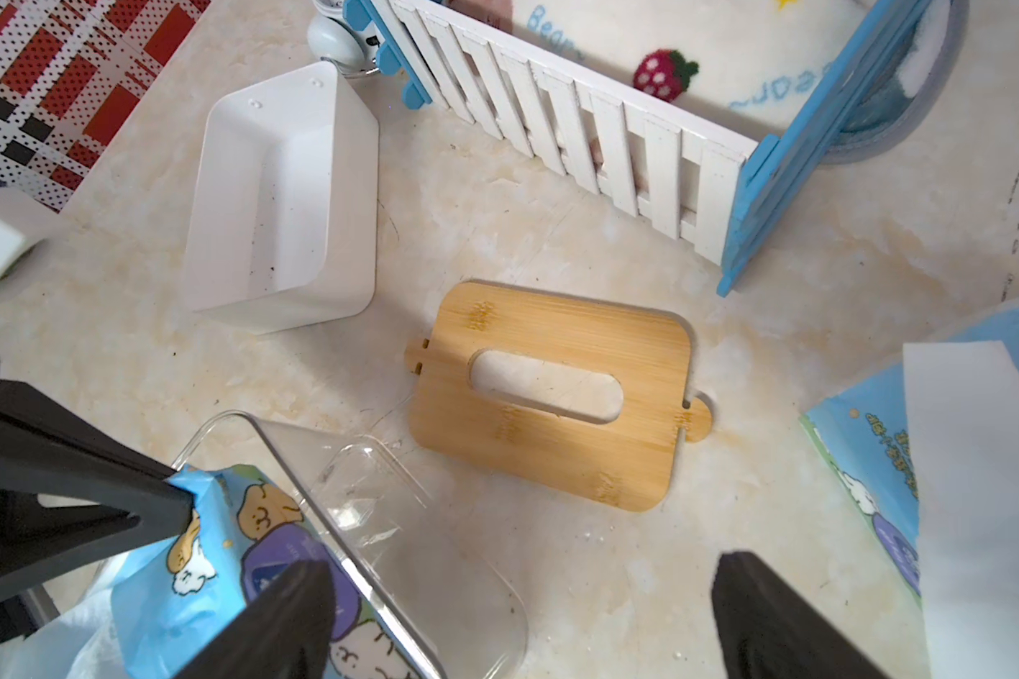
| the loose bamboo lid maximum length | 20.1 centimeters. |
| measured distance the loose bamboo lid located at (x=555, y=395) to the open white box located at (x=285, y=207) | 29.0 centimeters. |
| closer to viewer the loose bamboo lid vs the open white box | The loose bamboo lid. |
